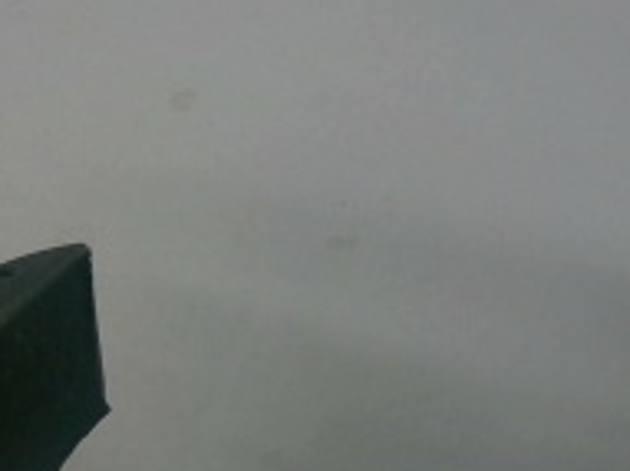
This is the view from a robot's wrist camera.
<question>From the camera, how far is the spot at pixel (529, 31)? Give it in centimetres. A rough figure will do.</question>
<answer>~18 centimetres</answer>
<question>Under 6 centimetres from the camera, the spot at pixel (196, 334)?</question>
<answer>no</answer>
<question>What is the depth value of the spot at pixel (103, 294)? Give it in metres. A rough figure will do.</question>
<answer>~0.15 metres</answer>
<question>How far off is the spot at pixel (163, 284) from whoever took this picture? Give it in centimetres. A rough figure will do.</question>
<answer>~15 centimetres</answer>
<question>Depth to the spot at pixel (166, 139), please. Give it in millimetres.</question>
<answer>~175 millimetres</answer>
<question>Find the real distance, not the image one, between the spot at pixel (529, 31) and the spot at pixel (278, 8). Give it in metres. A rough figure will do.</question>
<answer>~0.07 metres</answer>
